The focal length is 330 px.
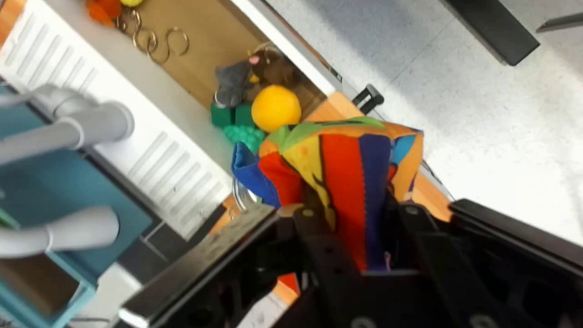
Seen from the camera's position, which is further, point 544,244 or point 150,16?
point 150,16

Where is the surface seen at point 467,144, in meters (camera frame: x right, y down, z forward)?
(0.522, -0.061, 0.989)

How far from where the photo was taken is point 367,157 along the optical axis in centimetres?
13.8

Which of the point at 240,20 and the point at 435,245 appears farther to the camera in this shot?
the point at 240,20

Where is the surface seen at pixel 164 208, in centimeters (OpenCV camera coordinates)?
(-17.3, 6.0, 45.6)

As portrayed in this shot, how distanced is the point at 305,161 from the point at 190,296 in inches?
3.10

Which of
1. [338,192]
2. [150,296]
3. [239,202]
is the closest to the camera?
[150,296]

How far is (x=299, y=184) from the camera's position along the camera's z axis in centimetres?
15.6

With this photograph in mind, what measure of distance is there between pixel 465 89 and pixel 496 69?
0.290 ft

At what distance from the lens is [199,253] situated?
103mm

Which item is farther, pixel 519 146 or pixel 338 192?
pixel 519 146

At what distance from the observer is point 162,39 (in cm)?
46.7

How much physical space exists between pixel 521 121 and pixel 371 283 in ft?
3.52

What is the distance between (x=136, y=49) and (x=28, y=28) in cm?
12.5

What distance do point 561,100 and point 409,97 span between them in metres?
0.40

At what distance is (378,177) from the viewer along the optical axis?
138 mm

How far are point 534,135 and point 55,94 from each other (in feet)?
3.68

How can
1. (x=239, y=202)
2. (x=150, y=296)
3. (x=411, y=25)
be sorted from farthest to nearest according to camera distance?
(x=411, y=25) → (x=239, y=202) → (x=150, y=296)

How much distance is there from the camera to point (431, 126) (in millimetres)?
993

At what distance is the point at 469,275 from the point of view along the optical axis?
85mm

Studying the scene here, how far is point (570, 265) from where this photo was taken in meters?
0.09

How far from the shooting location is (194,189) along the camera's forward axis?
444 mm

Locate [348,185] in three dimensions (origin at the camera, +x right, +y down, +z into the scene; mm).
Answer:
(23, 8, 138)
